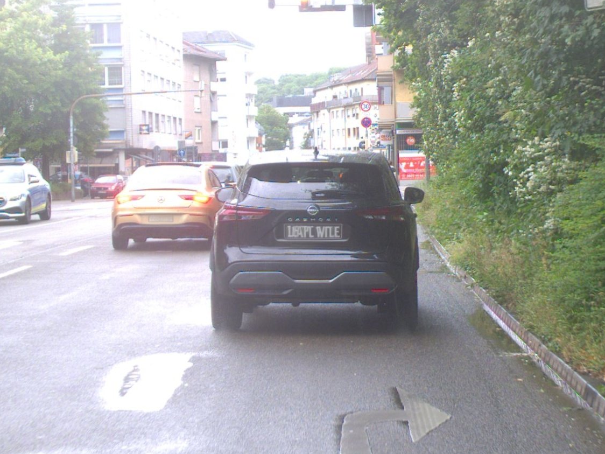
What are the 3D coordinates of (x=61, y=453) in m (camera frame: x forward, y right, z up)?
(9.76, -1.26, -1.18)

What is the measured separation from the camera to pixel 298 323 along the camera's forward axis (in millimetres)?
15257

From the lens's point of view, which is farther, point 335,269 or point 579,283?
point 335,269

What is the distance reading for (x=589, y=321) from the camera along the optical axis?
12938 mm

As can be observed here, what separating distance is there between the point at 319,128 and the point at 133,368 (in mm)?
2719

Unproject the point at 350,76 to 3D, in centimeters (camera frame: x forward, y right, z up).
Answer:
(1524, 39, 124)

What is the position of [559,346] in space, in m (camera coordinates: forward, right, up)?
(13.83, 1.93, -0.89)

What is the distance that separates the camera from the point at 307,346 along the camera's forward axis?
15.2 meters

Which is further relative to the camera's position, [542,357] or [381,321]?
[381,321]

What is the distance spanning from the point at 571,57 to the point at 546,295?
1.97 metres

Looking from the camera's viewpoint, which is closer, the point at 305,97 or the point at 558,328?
the point at 558,328

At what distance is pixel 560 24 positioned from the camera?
44.2ft

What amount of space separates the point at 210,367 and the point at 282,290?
2.86ft

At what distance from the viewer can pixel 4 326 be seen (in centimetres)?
1709

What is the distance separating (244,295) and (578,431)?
16.9 feet

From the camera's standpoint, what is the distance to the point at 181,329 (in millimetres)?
16456

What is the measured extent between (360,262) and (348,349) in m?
0.72

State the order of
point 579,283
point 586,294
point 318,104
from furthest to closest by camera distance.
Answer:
point 318,104, point 579,283, point 586,294

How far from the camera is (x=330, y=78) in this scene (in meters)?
15.3

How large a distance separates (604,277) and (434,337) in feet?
8.35

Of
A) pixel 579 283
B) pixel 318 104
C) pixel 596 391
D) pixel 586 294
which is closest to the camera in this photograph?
pixel 596 391

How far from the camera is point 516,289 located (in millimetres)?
17919

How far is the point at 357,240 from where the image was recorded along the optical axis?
1500 centimetres
